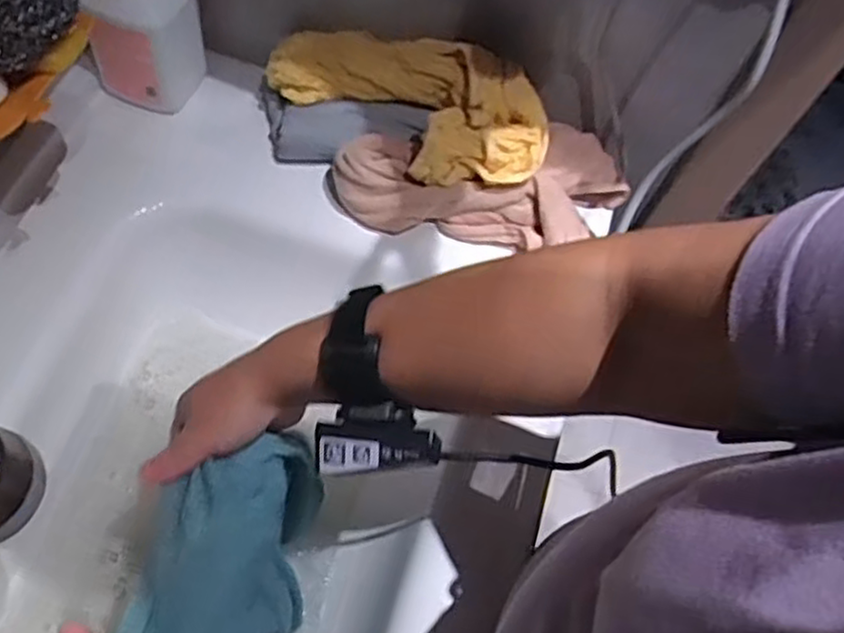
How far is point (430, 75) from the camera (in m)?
0.555
